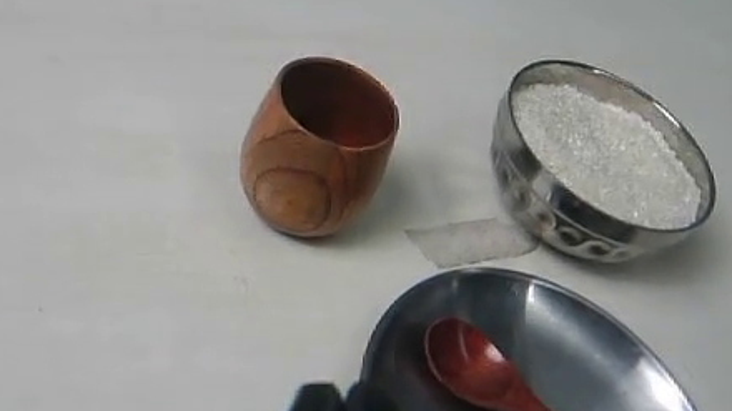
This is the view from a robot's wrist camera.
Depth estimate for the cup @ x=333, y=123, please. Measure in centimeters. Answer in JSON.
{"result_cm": 44.9}
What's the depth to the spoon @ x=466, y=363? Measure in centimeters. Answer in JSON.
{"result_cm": 41.7}
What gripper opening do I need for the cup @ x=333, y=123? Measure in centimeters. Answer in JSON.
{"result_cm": 6.9}
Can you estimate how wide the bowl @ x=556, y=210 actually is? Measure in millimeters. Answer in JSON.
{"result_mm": 132}
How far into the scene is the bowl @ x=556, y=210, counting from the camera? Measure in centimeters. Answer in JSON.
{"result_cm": 45.7}
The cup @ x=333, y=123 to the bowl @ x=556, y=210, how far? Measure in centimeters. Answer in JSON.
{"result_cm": 13.3}
